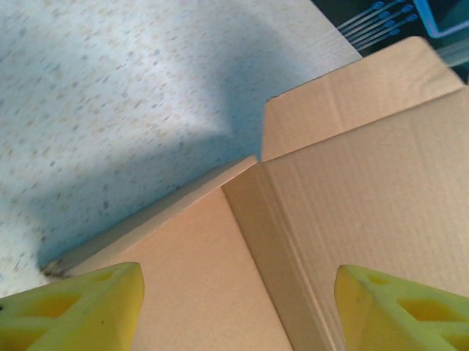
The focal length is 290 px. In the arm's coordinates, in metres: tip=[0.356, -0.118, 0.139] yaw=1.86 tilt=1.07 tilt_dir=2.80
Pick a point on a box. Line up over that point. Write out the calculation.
Box: pixel (359, 182)
Where the gripper would land: (87, 272)
Error right in the image ~ 0.148 m
Error up in the image ~ 0.069 m
Image right, in the arm's axes = (cos(yaw), sin(yaw)) = (cos(1.86), sin(1.86)) = (-0.285, 0.958)
Image up, in the arm's axes = (-sin(yaw), cos(yaw)) = (-0.958, -0.285)
Move = error right * image right + error up * image up = 0.148 * (-0.285, 0.958) + 0.069 * (-0.958, -0.285) = (-0.108, 0.122) m
New position = tip + move = (0.356, -0.118) + (-0.108, 0.122) = (0.248, 0.004) m
Length of the move = sqrt((-0.108)**2 + 0.122**2) = 0.163 m
Lined up already (within 0.02 m)? 0.163 >= 0.02, so no
